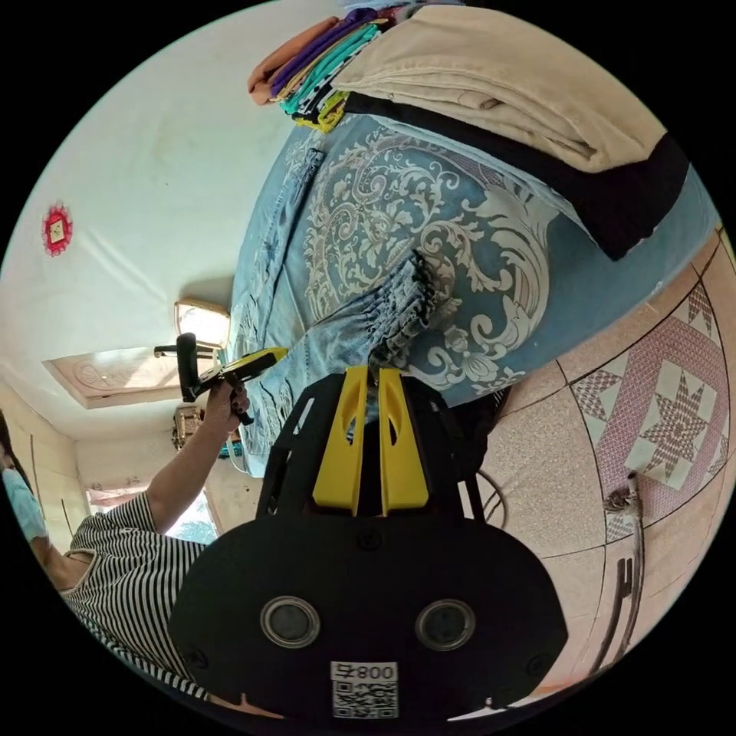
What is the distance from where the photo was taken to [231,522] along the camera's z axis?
7.330 ft

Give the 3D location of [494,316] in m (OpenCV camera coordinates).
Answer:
(0.098, -0.046, 0.151)

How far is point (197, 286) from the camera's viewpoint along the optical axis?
35.30 inches

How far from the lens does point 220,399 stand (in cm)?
34.0

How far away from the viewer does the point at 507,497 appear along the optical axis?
1.994ft

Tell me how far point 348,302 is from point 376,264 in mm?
60

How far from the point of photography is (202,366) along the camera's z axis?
5.407 ft

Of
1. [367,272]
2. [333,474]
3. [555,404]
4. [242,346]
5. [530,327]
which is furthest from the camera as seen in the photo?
[242,346]

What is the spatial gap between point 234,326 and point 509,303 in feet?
3.872

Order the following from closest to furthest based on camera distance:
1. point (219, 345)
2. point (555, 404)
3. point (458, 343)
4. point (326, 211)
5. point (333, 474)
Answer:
point (333, 474)
point (458, 343)
point (326, 211)
point (555, 404)
point (219, 345)

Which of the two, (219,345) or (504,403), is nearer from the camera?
(504,403)

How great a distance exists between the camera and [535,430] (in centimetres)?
54.0

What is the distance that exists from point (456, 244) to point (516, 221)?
57 millimetres

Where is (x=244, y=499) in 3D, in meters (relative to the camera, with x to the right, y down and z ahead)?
(-1.855, 1.843, 2.551)

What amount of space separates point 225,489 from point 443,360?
354.7 centimetres

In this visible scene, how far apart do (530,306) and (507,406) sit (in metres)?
0.590

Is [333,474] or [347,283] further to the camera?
[347,283]

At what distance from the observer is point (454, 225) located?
159 millimetres

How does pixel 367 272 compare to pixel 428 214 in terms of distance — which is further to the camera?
pixel 367 272

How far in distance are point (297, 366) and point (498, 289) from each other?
0.351 meters

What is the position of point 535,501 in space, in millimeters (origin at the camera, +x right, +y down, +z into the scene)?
(567, 433, 530)

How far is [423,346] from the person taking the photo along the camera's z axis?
0.197 metres

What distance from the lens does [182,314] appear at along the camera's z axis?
0.931 meters
